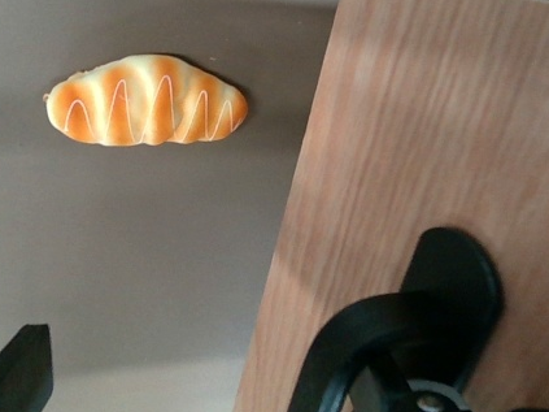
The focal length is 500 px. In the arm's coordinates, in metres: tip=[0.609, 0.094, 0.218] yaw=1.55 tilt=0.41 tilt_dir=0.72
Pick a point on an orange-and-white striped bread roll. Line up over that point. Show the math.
Orange-and-white striped bread roll: pixel (146, 102)
Where the gripper would land: (130, 104)
Offset right in the picture ~ 0.010 m
Offset up in the picture ~ 0.000 m
Picture right, in the arm's axes = (cos(yaw), sin(yaw)) = (cos(1.55), sin(1.55)) = (0.021, 1.000)
Picture up, in the arm's axes = (-sin(yaw), cos(yaw)) = (-1.000, 0.021)
Move = offset right * picture right + offset up * picture up = 0.010 * (0.021, 1.000) + 0.000 * (-1.000, 0.021) = (0.000, 0.010) m
New position = tip + move = (0.609, 0.094) + (0.000, 0.010) = (0.609, 0.104) m
Distance to move = sqrt(0.000**2 + 0.010**2) = 0.010 m
Lined up already (within 0.02 m)? 0.010 < 0.02, so yes
